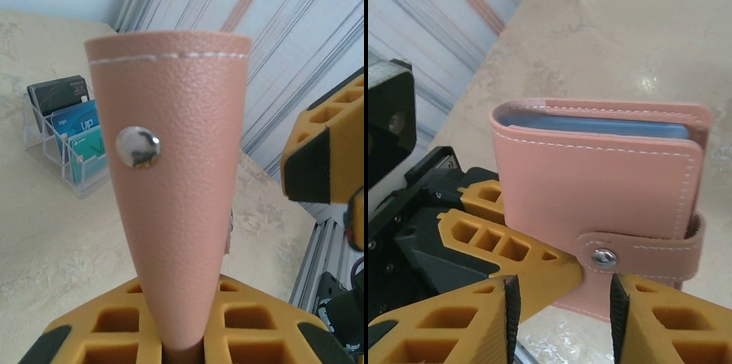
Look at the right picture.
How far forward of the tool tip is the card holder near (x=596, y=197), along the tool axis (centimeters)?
2.0 centimeters
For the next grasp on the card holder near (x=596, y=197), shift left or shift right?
Right
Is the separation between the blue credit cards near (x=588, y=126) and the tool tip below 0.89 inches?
No
